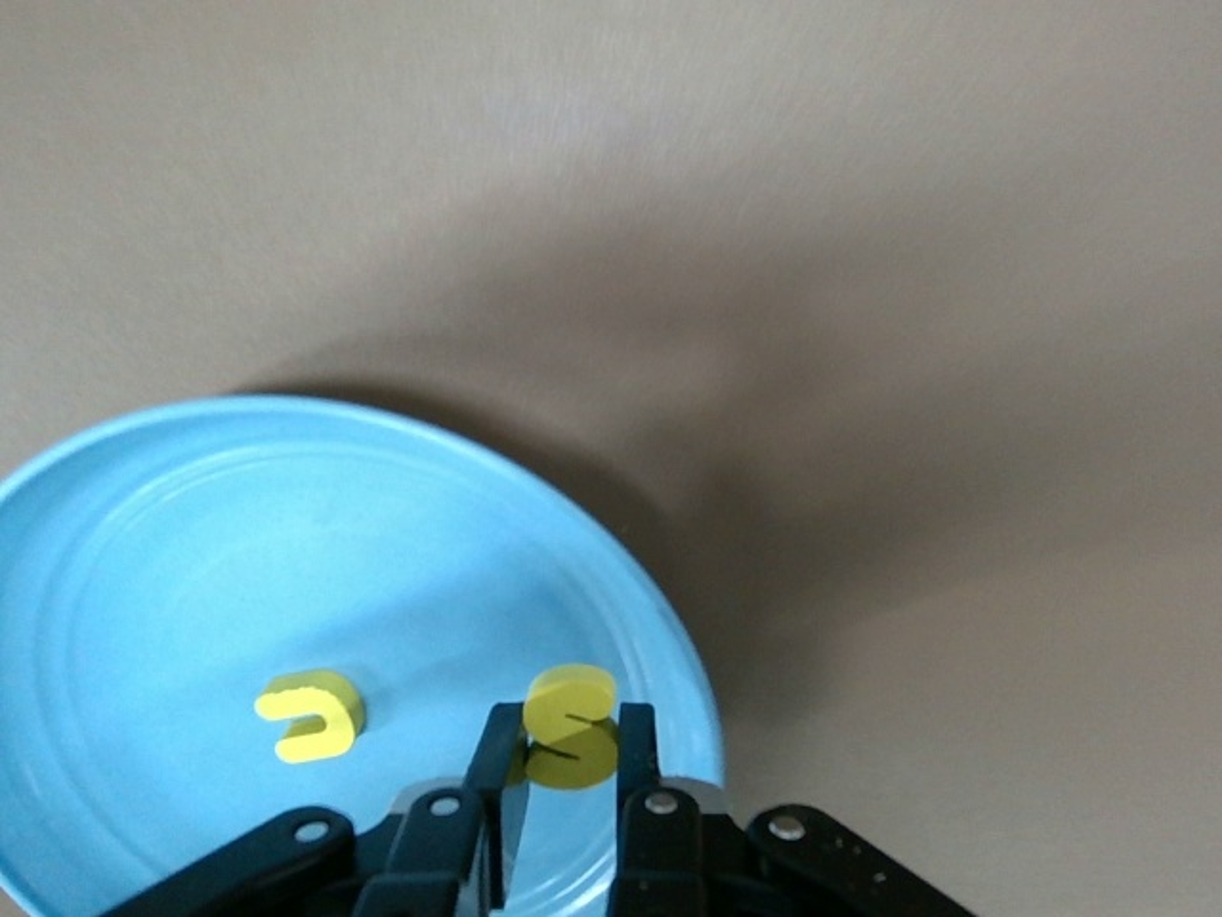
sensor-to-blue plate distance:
0.183 meters
